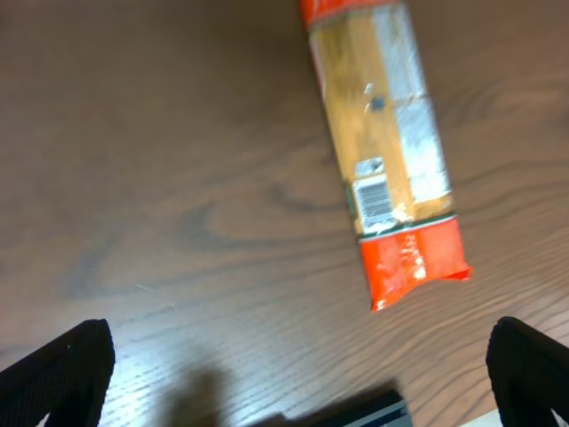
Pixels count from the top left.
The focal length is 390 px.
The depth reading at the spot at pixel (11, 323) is two hundred ninety-five millimetres.
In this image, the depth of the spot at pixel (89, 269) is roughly three hundred four millimetres.
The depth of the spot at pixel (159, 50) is three hundred twelve millimetres.
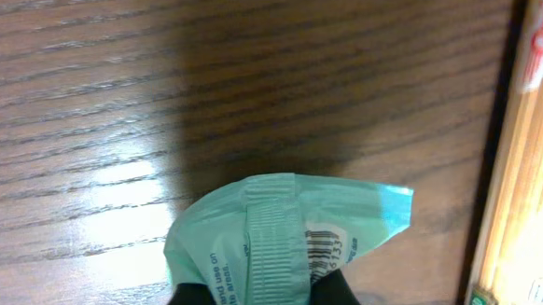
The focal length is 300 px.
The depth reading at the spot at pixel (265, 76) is eighty-eight millimetres.
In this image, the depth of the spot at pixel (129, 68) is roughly eighty-three millimetres.
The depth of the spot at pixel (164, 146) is ninety-one millimetres.
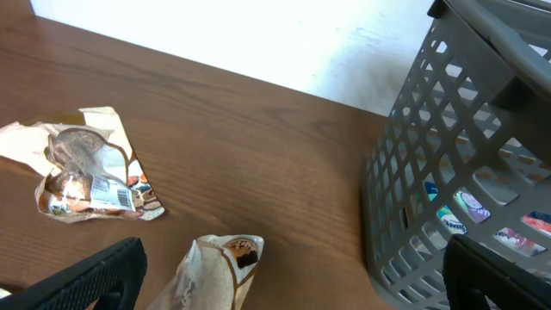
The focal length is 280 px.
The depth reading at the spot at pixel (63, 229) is two hundred ninety-seven millimetres.
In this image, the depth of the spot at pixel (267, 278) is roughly three hundred thirteen millimetres.
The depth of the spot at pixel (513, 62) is one hundred forty-one millimetres.
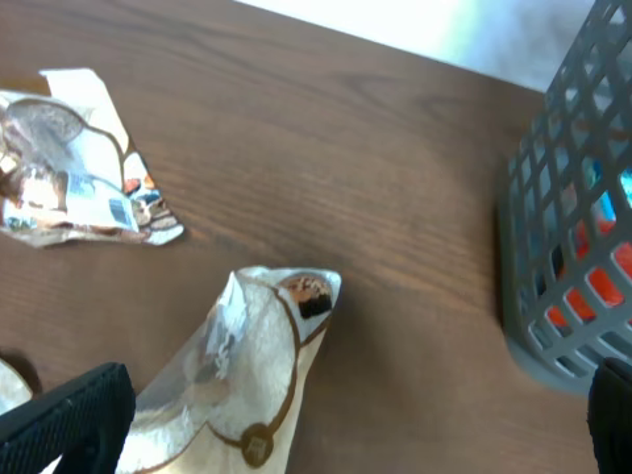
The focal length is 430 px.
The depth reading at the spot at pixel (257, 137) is four hundred nine millimetres.
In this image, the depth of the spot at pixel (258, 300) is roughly two hundred sixty-two millimetres.
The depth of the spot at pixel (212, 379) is two hundred twenty-nine millimetres.
